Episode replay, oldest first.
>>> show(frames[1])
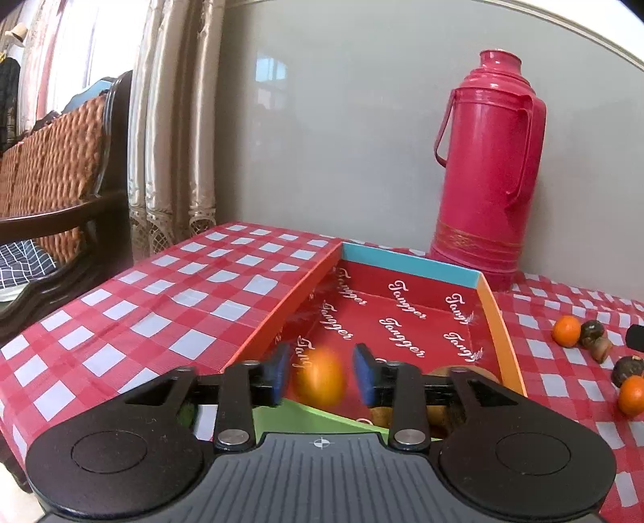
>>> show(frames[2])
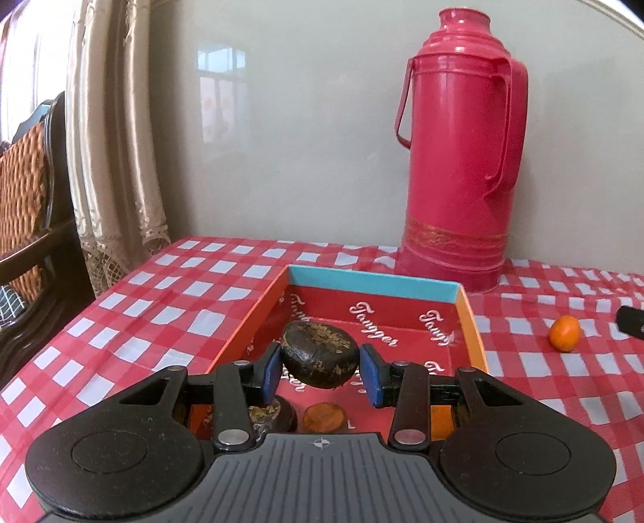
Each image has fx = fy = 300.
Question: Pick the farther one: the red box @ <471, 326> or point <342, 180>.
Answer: point <342, 180>

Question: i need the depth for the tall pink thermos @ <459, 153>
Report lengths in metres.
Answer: 0.285

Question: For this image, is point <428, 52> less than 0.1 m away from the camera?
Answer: No.

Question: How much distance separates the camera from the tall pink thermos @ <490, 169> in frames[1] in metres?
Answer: 0.336

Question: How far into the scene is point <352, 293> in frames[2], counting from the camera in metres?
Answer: 0.292

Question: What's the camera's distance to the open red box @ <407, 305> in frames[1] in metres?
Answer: 0.342

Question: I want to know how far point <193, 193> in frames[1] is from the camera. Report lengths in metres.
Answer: 0.592

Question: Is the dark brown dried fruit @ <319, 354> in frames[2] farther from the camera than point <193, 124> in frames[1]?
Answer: No.

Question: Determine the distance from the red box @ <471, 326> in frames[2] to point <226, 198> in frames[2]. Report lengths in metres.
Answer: 0.494

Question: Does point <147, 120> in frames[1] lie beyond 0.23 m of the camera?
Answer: Yes.

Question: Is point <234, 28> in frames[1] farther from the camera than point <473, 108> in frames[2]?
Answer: Yes.

